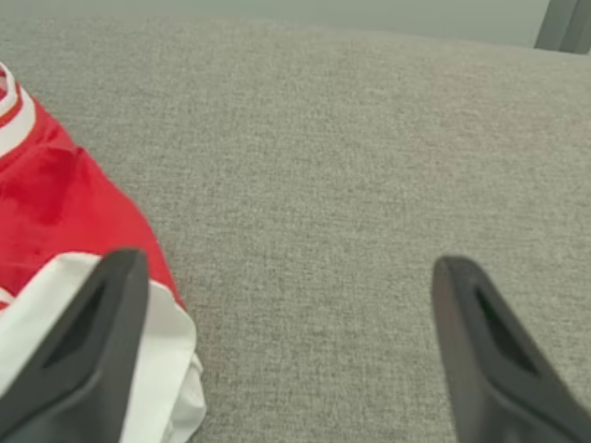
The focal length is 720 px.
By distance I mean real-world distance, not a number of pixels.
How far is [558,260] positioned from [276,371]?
0.399 ft

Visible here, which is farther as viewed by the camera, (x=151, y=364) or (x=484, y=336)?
(x=151, y=364)

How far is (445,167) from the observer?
0.309m

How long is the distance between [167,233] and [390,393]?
0.098 meters

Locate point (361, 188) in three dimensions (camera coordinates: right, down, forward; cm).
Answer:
(2.7, -1.3, 29.1)

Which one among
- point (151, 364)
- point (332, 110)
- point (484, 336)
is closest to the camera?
point (484, 336)

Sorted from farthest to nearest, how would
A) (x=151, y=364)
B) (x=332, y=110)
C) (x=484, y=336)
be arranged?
(x=332, y=110) > (x=151, y=364) > (x=484, y=336)

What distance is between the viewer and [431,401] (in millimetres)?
215

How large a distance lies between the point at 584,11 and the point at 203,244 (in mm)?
621

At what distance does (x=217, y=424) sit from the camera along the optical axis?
201mm

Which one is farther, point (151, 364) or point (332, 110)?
point (332, 110)

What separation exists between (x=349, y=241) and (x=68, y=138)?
0.378ft

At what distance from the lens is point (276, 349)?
222 millimetres

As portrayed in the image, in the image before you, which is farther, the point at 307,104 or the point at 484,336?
the point at 307,104

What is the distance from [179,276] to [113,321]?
15.2 centimetres

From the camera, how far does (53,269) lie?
16.2cm

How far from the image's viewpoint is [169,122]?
0.312 meters

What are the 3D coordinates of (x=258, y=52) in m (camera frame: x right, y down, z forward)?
(-0.020, -0.091, 0.386)

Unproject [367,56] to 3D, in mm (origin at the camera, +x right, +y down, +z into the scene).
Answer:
(40, -92, 400)

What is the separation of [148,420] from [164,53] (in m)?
0.241

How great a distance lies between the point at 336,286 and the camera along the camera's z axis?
0.245 meters

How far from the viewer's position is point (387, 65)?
392 millimetres

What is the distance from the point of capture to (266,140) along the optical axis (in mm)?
311
